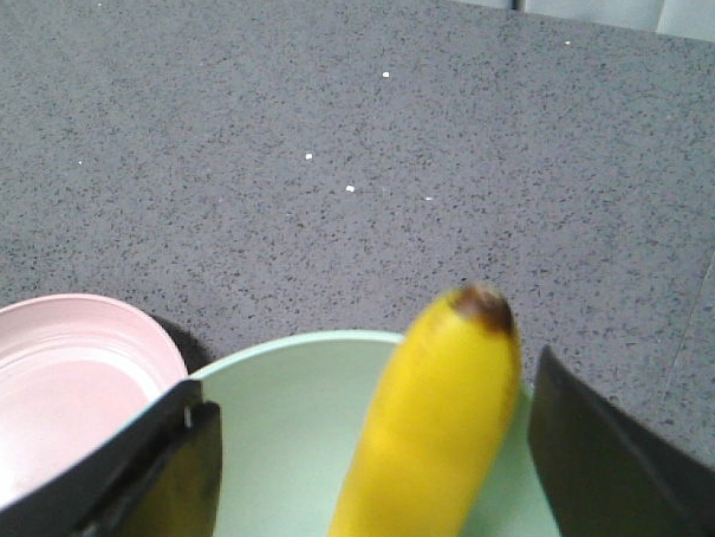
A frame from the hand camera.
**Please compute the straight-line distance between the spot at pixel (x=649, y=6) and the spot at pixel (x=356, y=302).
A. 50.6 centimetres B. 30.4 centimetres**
B

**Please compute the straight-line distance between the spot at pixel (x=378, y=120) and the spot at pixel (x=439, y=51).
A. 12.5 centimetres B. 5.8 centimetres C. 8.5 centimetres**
C

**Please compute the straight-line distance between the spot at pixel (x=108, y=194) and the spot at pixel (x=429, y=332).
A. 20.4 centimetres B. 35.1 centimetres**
B

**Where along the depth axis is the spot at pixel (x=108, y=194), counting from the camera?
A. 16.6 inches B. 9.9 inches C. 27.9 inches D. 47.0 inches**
A

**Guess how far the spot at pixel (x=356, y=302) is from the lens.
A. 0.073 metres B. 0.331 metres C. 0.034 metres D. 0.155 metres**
B

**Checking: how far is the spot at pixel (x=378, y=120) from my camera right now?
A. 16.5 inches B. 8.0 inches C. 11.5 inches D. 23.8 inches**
A

